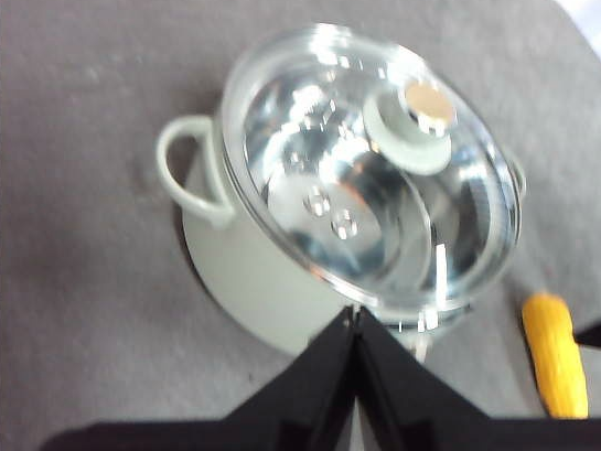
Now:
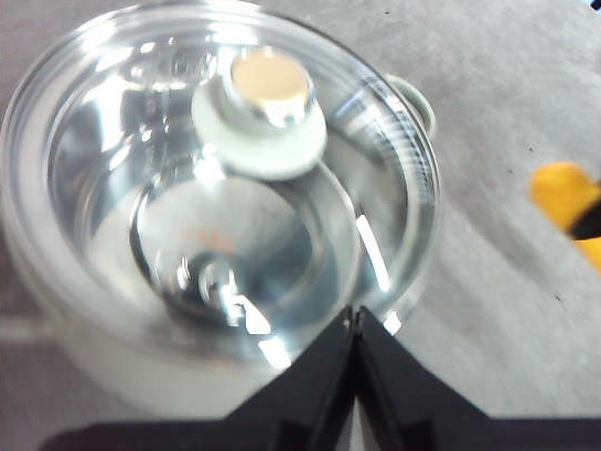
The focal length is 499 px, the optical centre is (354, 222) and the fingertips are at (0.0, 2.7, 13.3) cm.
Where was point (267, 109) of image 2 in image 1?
[420, 118]
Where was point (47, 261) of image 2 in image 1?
[234, 166]
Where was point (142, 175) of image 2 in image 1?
[291, 154]
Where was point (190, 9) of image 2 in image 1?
[381, 46]
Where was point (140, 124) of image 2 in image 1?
[308, 116]
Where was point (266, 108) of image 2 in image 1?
[419, 117]
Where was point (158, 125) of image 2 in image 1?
[318, 122]
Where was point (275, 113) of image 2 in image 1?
[424, 122]
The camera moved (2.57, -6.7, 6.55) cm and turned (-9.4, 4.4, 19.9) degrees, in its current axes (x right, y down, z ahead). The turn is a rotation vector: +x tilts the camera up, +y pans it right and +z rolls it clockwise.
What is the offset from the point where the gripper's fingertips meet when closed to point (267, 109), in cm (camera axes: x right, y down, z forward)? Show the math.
Match in image 1: (420, 118)
Lens distortion: small
With the camera's turn undone = (420, 118) rotated by (9.4, -4.4, -19.9) degrees = (329, 20)
Parallax in y = 20 − 109 = -89 px
Pixels from centre = 20 − 222 = -202 px
Depth = (focal length × move down − pixels from centre × move ahead) ÷ parallax = (499 × (-6.7) − (-202) × 6.55) ÷ (-89) = (-3343.3 − (-1323.1)) ÷ (-89) = -2020.2 ÷ (-89) = 22.7 cm
Right of the camera = (x − centre x) × depth ÷ focal length = (267 − 354) × 22.7 ÷ 499 = -4.0 cm
Down from the camera = (y − centre y) × depth ÷ focal length = (109 − 222) × 22.7 ÷ 499 = -5.1 cm
Offset = (right, down, depth) − fingertips = (-4.0, -5.1, 22.7) − (0.0, 2.7, 13.3) = (-4.0, -7.8, 9.4) cm
Would closing now pinch that exact spot? no
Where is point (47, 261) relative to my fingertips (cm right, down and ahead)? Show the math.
Match in image 1: (234, 166)
Lens distortion: small
With the camera's turn undone = (234, 166) rotated by (9.4, -4.4, -19.9) degrees = (163, 134)
Parallax in y = 134 − 261 = -127 px
Pixels from centre = 134 − 222 = -88 px
Depth = (focal length × move down − pixels from centre × move ahead) ÷ parallax = (499 × (-6.7) − (-88) × 6.55) ÷ (-127) = (-3343.3 − (-576.4)) ÷ (-127) = -2766.9 ÷ (-127) = 21.8 cm
Right of the camera ≈ -13.3 cm
Down from the camera ≈ 1.7 cm
Offset = (right, down, depth) − fingertips = (-13.3, 1.7, 21.8) − (0.0, 2.7, 13.3) = (-13.3, -1.0, 8.5) cm
Would closing now pinch that exact spot? no
